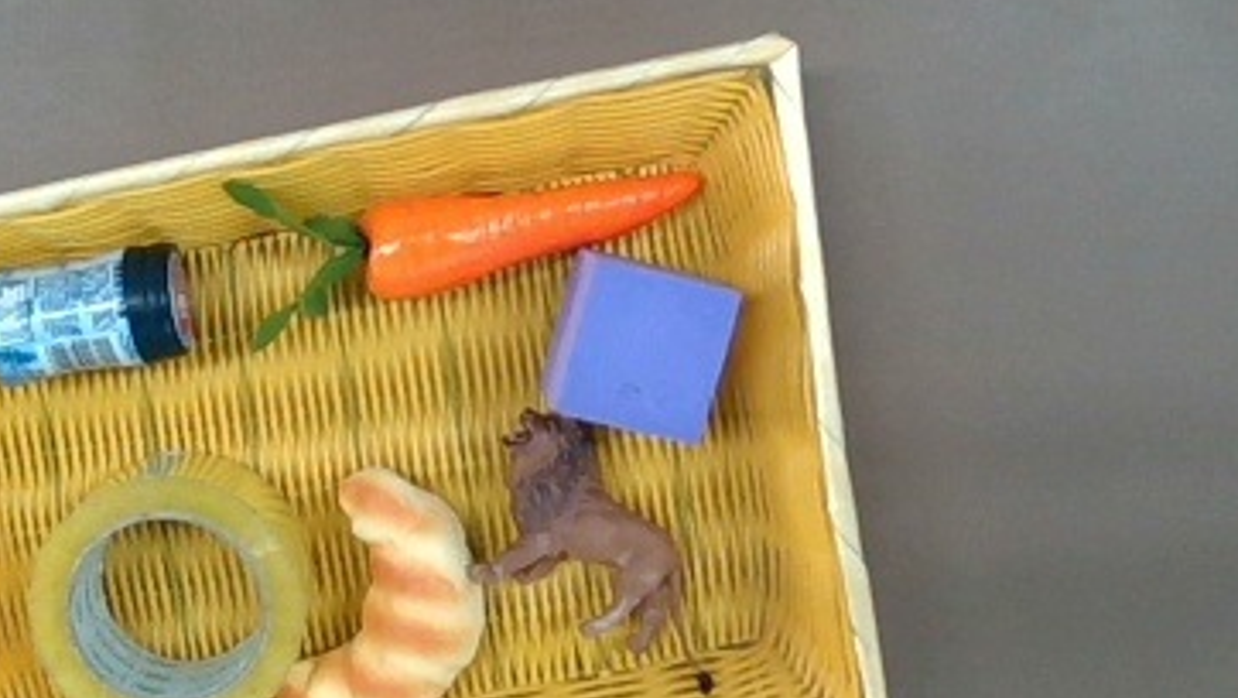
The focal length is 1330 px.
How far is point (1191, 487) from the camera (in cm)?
57.3
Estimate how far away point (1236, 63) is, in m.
0.556
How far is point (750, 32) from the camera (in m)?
0.557
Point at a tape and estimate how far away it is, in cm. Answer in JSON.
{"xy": [70, 644], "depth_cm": 53.6}
